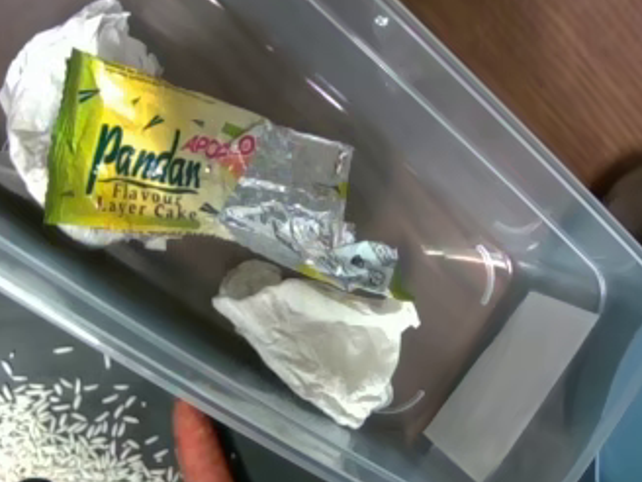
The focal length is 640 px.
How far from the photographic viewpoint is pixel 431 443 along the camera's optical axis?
31.3 centimetres

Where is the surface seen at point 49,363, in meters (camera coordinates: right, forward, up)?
(-0.112, 0.266, -0.051)

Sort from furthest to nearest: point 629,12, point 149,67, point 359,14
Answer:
point 629,12 → point 149,67 → point 359,14

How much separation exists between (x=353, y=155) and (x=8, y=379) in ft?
0.575

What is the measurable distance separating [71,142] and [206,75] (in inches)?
3.10

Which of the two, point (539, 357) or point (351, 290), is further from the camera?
point (539, 357)

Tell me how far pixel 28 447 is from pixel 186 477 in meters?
0.066

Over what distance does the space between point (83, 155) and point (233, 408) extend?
0.098 m

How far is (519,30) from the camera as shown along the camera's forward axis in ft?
1.043

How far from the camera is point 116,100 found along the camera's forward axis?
220 millimetres

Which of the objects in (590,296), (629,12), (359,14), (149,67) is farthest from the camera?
(629,12)

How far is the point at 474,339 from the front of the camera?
1.067 ft

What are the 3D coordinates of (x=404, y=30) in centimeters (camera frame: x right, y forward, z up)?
(2.6, 20.1, 6.5)

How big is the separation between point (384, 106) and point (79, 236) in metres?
0.143

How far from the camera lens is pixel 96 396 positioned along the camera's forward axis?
10.74 inches

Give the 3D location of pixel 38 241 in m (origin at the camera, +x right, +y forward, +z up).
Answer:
(-0.109, 0.253, -0.001)

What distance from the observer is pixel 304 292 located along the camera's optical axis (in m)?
0.255

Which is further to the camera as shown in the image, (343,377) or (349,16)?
(343,377)

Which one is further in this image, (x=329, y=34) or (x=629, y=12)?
(x=629, y=12)

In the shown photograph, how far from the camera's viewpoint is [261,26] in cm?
27.9

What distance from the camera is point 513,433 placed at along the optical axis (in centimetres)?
26.8

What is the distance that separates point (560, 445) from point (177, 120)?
19.4 cm

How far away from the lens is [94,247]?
26.2 cm
